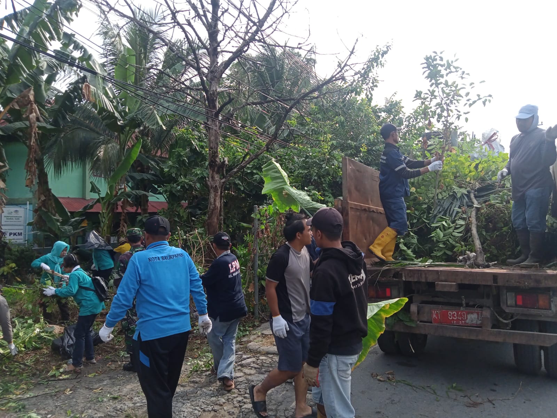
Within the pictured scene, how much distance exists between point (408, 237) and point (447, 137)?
1.77m

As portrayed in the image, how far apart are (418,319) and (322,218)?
86.7 inches

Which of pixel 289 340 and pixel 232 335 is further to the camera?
pixel 232 335

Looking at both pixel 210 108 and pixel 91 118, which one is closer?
pixel 210 108

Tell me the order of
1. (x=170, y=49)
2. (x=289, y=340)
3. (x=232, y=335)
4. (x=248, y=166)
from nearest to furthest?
(x=289, y=340) < (x=232, y=335) < (x=170, y=49) < (x=248, y=166)

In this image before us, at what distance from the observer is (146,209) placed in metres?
12.2

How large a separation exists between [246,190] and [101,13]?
487 cm

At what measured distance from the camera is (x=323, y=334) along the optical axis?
2.43 meters

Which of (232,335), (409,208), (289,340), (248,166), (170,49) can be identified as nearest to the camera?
(289,340)

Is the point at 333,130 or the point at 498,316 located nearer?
the point at 498,316

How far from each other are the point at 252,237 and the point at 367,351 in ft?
14.0

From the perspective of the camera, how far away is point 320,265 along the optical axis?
8.37 feet

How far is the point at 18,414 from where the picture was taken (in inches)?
153

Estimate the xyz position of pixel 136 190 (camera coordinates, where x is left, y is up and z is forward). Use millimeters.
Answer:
(4021, 529, 11656)

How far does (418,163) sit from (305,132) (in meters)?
5.92

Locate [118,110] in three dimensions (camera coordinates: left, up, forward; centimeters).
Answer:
(363, 224, 933)

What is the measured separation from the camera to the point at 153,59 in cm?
1181

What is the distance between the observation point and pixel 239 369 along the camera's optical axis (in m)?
4.85

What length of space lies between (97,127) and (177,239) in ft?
19.2

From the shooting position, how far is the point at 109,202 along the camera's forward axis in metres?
9.38

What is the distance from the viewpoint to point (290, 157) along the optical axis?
372 inches

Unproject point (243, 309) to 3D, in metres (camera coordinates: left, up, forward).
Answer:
(0.37, -1.05, 4.29)

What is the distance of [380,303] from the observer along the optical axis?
3734mm
